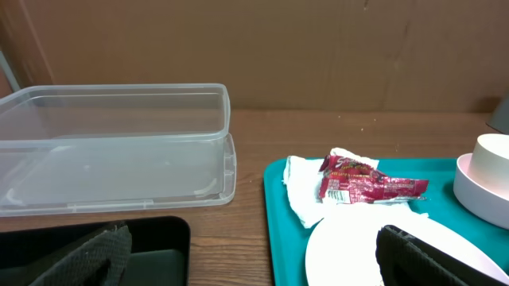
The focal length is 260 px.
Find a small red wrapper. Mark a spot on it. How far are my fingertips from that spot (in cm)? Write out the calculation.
Where the fingertips would meet: pixel (252, 235), depth ≈ 9.5 cm
Small red wrapper: pixel (354, 183), depth ≈ 33.9 cm
Forward = object depth − fingertip depth = 33.9 − 9.5 = 24.4 cm
Right of the fingertips ≈ 13.1 cm
Down from the fingertips ≈ 1.8 cm
Total distance = √(forward² + right² + down²) = √(24.4² + 13.1² + 1.8²) = 27.8 cm
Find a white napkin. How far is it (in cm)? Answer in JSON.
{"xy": [303, 177], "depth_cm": 36.2}
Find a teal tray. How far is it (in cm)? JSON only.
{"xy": [488, 237], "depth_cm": 30.1}
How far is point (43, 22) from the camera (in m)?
0.504
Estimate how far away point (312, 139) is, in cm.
49.8
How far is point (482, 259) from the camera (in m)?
0.251
